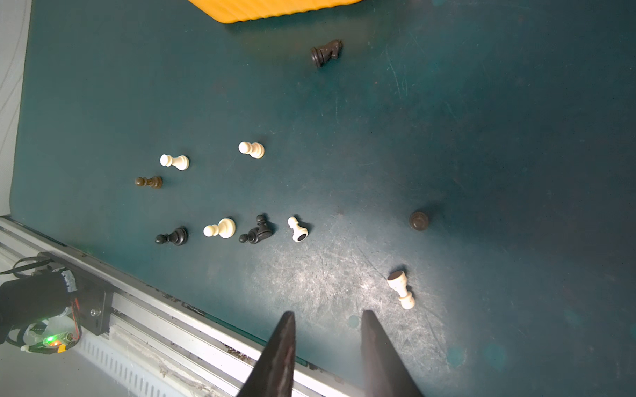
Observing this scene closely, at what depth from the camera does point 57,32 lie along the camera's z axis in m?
0.429

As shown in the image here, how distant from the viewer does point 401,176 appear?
0.703 feet

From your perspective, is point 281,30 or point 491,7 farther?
point 281,30

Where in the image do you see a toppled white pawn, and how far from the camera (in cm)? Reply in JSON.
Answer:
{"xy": [402, 288], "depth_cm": 20.3}

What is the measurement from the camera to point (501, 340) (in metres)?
0.187

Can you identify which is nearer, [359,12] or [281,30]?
[359,12]

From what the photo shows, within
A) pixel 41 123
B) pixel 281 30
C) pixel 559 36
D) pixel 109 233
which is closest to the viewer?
pixel 559 36

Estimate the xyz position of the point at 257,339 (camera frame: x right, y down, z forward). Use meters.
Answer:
(-0.069, 0.150, 0.272)

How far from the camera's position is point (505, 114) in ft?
0.612

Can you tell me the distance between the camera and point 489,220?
0.624 feet

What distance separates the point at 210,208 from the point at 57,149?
0.368 metres

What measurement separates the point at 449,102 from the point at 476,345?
19.1cm

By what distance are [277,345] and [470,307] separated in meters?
0.187

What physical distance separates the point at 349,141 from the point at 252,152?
4.21 inches

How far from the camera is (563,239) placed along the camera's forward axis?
17.3cm

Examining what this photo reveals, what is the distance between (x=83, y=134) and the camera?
0.394 meters

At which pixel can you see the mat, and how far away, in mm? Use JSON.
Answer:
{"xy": [489, 132], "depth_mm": 190}

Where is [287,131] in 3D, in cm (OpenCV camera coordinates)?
(-3.3, -6.9, 25.7)

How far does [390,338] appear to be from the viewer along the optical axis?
217mm
